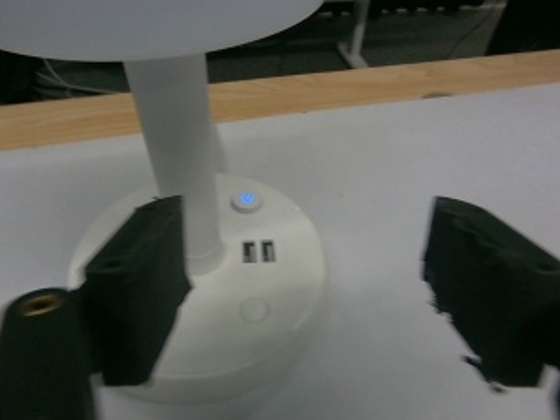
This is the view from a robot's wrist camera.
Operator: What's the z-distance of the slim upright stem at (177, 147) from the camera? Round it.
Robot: 5 inches.
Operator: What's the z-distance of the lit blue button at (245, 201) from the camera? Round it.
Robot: 8 inches.
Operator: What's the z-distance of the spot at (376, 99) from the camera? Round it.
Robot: 15 inches.
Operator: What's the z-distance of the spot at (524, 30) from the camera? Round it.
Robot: 36 inches.
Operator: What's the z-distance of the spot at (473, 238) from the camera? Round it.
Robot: 3 inches.
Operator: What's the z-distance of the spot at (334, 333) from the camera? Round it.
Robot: 7 inches.
